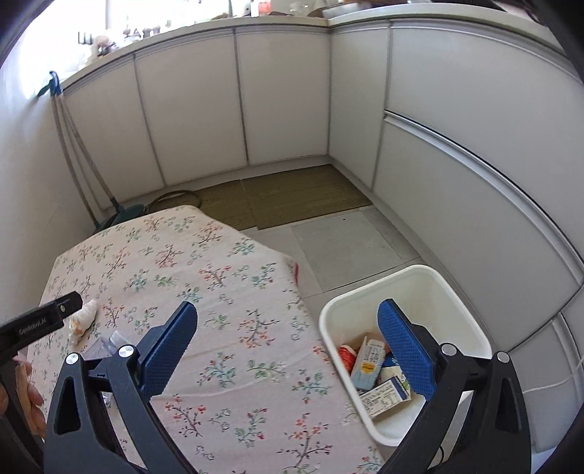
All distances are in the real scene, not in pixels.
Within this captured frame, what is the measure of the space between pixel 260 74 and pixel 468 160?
2.649 ft

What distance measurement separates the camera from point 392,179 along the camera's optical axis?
683 mm

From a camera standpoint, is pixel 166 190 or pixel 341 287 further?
pixel 166 190

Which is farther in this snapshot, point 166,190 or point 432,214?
point 166,190

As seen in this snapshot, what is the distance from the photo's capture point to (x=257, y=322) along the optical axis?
28.4cm

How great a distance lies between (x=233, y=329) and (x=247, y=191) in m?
0.815

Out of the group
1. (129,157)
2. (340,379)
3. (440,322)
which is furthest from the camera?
(129,157)

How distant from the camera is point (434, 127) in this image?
0.440 metres

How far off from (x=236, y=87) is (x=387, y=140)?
24.36 inches

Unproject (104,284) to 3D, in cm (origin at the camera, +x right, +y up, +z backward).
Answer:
(-34.2, -8.0, -31.3)

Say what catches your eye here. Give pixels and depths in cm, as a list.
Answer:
- white bin [449,292]: 29.0 cm

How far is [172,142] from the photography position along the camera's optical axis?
0.804 m

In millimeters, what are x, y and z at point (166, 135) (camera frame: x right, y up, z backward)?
(-510, 445, -775)

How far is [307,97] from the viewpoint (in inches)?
33.61

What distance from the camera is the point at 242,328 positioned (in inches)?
10.94

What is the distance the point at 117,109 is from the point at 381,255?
117.0cm

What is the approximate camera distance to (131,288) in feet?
1.032

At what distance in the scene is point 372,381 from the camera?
0.367 m
